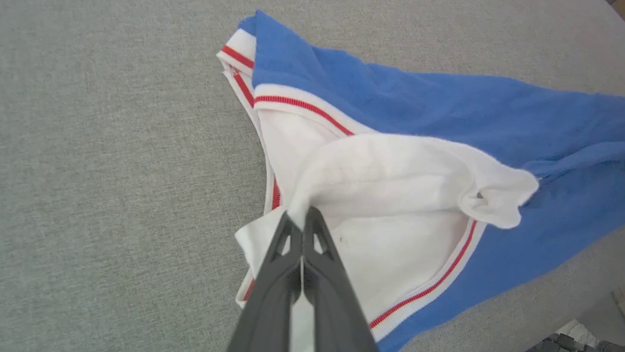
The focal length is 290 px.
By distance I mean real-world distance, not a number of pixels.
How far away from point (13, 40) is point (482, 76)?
34.5 cm

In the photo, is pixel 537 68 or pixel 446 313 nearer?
pixel 446 313

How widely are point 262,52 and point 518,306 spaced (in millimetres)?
260

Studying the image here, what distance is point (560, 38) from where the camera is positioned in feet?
1.052

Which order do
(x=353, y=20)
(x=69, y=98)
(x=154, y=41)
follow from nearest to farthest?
(x=69, y=98) → (x=154, y=41) → (x=353, y=20)

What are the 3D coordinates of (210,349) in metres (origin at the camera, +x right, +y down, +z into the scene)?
(-0.053, 0.089, 0.150)

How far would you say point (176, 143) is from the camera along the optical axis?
17.2 cm

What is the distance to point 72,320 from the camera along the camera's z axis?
5.39 inches

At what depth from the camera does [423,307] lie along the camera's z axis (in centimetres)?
17.9

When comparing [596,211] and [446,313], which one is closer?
[446,313]

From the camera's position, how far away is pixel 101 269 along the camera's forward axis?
0.475ft

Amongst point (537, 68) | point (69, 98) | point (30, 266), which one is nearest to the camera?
point (30, 266)

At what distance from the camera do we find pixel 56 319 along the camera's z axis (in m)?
0.136

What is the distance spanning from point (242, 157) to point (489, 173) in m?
0.138

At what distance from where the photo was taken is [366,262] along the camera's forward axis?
0.164 metres

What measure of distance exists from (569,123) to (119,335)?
14.87 inches

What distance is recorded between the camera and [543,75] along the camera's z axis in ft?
0.931

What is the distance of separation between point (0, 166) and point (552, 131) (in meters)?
0.398

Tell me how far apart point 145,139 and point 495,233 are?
0.238 metres

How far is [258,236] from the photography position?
0.156 meters

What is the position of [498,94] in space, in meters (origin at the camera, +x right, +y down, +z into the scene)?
(0.156, -0.068, 0.243)

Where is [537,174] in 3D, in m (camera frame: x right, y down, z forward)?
(0.178, -0.001, 0.227)

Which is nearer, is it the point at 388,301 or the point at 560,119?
the point at 388,301
